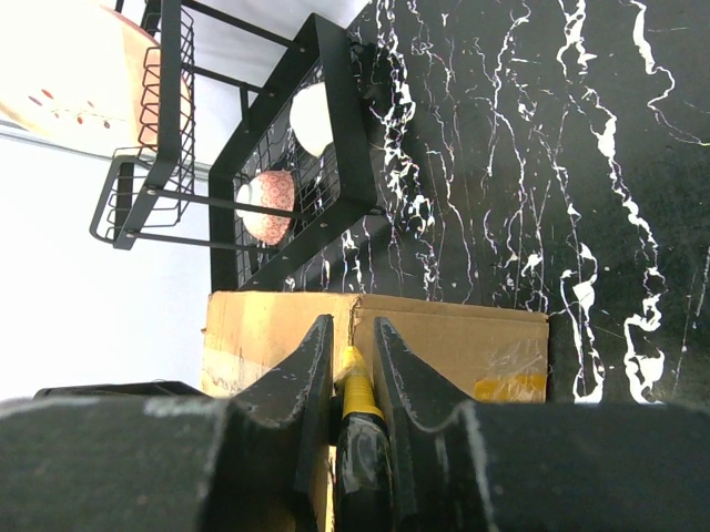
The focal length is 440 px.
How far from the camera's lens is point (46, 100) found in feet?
1.506

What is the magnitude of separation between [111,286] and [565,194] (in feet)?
2.557

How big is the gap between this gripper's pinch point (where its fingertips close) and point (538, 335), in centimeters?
19.7

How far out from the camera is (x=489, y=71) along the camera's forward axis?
39.6 centimetres

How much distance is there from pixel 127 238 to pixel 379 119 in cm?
32.4

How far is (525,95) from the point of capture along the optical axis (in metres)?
0.362

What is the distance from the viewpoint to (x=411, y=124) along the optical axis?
0.480 metres

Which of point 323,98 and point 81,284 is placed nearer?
point 323,98

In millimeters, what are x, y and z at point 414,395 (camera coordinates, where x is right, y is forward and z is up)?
(10, 82, -24)

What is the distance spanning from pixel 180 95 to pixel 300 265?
0.904ft

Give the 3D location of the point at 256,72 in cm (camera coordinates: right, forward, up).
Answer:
(-16.3, 68.6, 31.5)

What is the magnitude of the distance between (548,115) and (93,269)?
786mm

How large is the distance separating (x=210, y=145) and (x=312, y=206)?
0.382 meters

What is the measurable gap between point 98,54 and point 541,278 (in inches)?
17.94

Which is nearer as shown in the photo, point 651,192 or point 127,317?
point 651,192

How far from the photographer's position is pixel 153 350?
0.810m

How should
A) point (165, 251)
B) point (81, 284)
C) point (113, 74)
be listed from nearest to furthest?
point (113, 74) < point (81, 284) < point (165, 251)

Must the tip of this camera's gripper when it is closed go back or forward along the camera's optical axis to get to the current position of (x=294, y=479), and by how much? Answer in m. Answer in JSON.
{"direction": "back", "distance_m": 0.092}

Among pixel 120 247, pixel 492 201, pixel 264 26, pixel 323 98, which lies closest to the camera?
pixel 492 201

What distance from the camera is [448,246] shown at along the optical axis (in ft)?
1.361

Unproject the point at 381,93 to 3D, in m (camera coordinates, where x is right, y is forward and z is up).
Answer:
(0.027, 0.533, 0.218)

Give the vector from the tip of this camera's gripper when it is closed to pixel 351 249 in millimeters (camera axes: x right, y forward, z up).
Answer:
(-9, 399, 45)

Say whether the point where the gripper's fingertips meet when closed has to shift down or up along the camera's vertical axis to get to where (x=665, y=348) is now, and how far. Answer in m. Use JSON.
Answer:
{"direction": "down", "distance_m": 0.028}

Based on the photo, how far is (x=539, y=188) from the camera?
0.342 meters

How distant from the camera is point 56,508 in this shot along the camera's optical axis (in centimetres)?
3.0

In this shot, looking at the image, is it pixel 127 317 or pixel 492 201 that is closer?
pixel 492 201

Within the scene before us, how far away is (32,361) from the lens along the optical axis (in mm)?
700
